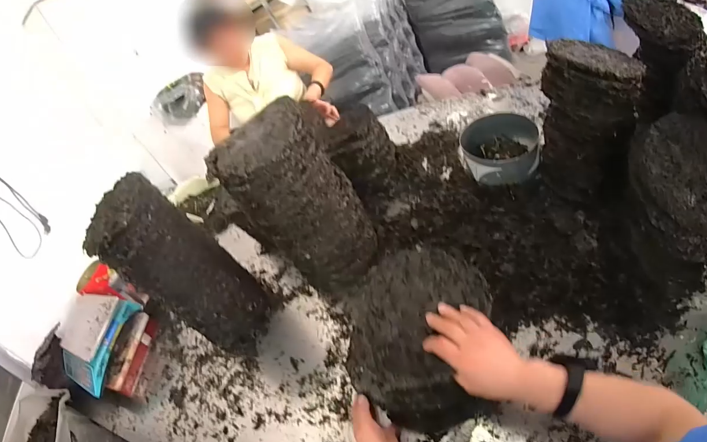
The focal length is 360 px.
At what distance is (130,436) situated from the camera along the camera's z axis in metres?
0.723

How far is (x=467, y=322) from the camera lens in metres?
0.437

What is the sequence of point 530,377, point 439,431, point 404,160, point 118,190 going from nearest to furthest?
1. point 530,377
2. point 439,431
3. point 118,190
4. point 404,160

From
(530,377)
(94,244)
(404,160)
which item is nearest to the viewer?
(530,377)

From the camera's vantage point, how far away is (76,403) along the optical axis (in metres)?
0.875

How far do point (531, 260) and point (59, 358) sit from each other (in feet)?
5.101

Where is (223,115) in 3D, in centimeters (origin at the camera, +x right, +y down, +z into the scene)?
(-52.2, -42.8, 133.1)

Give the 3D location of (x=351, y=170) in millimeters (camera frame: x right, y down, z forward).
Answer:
(-4, -129, 910)

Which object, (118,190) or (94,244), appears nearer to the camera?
(94,244)

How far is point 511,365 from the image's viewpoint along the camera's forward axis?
0.366 metres

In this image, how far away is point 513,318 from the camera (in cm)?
56.9

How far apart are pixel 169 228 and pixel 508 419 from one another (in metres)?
0.723

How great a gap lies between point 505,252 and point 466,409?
30.9cm

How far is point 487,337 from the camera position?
40.8cm

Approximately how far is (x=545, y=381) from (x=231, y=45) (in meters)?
1.238

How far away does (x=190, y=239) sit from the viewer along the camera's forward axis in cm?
71.0

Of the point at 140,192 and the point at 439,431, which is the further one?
the point at 140,192

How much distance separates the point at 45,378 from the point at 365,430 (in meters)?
1.339

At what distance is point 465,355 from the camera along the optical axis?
397 millimetres

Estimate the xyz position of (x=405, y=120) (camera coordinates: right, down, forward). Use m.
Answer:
(0.177, -0.337, 1.162)

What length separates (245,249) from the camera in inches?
42.51

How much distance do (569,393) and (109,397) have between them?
1.242 m

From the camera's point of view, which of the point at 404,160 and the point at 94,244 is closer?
the point at 94,244
